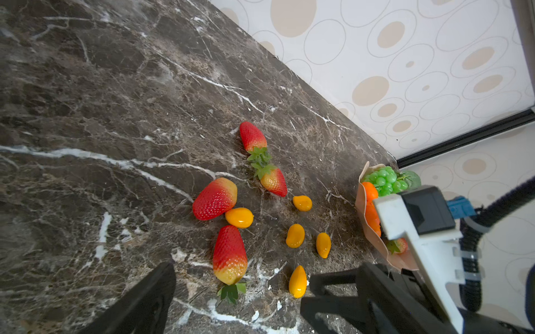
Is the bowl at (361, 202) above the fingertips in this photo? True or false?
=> True.
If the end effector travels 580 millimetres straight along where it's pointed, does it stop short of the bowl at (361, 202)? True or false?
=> False
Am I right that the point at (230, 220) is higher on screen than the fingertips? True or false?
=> True.
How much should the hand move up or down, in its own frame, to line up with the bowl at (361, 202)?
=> Go 151 millimetres down.
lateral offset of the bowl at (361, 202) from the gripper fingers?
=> Close to 205 millimetres to the right.
